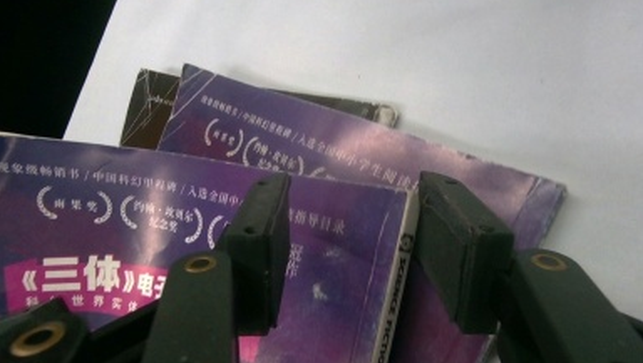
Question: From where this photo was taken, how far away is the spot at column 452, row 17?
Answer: approx. 5.1 in

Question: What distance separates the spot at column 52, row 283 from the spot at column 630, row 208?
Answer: approx. 7.9 in

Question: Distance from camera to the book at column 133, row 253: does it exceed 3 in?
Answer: yes

